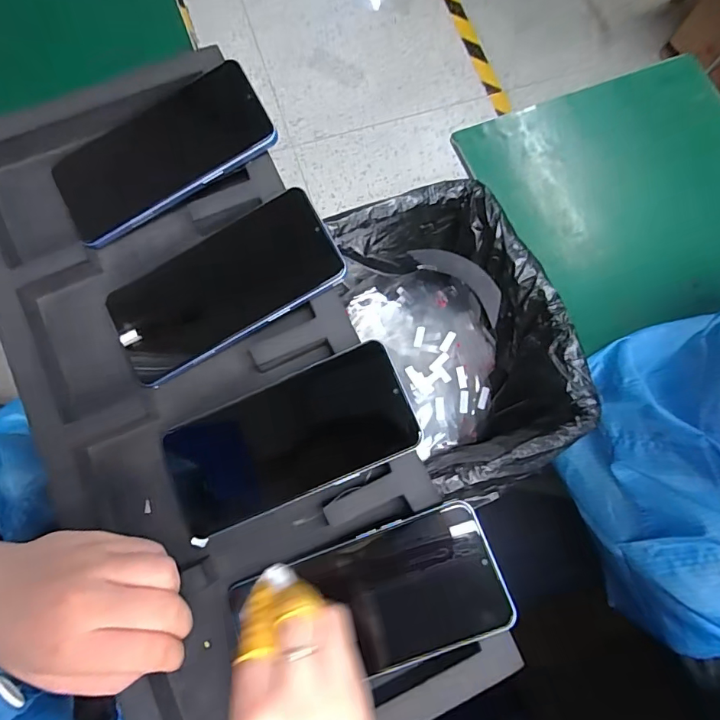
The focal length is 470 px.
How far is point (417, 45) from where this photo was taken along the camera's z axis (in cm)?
128.8

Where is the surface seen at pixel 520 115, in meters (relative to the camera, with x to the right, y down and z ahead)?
(0.227, -0.344, 0.657)

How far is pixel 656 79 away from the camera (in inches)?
26.37

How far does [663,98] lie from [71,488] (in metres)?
0.85

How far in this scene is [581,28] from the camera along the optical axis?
1.33 m

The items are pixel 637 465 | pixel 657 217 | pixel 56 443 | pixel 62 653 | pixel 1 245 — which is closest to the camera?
pixel 62 653

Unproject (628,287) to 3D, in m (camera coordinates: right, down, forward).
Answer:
(0.366, -0.099, 0.635)

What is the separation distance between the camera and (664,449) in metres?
0.44

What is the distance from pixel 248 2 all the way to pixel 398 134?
1.963 feet

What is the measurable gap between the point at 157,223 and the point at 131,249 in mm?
28

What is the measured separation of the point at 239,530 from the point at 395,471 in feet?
0.37

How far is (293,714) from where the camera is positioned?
20.8 centimetres

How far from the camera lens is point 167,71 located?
35.4 cm

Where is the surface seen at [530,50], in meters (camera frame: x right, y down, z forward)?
(0.478, -0.865, 1.304)

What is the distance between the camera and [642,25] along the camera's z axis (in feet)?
4.43

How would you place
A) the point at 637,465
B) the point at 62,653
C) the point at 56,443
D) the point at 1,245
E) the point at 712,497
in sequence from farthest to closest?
1. the point at 637,465
2. the point at 712,497
3. the point at 1,245
4. the point at 56,443
5. the point at 62,653

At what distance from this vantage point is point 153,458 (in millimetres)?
321

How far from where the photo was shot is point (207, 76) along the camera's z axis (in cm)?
34.6

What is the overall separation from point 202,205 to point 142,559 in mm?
237

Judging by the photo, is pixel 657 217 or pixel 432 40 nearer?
pixel 657 217

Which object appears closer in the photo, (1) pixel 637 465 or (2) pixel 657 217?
(1) pixel 637 465

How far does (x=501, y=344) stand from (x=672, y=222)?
0.32 metres

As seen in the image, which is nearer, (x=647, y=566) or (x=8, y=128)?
(x=8, y=128)
